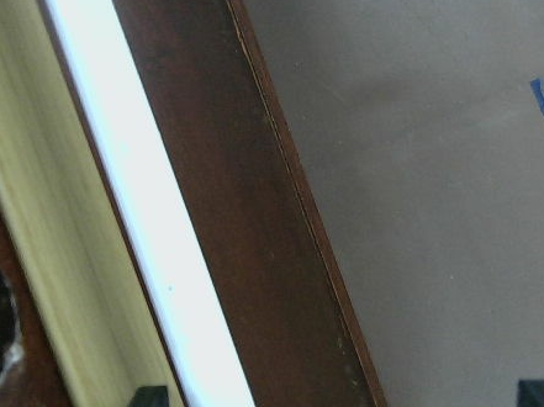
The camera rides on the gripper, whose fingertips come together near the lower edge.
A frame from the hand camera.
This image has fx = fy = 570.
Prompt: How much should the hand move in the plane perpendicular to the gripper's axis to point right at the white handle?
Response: 0.048 m left, then 0.079 m up

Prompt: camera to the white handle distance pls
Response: around 0.114 m

